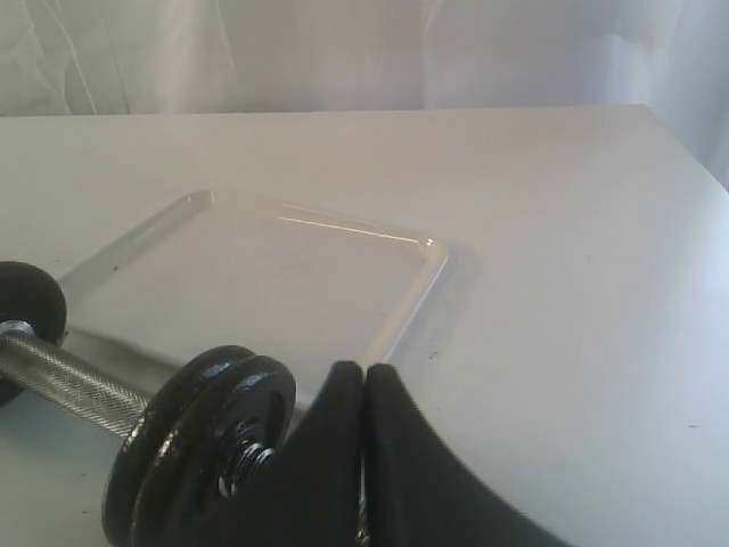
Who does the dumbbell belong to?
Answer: Can't tell from the photo.
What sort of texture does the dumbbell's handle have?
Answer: The handle has a knurled, crosshatched metal texture.
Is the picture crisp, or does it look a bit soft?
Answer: A bit soft and hazy.
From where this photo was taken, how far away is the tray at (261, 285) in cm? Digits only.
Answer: 40.2
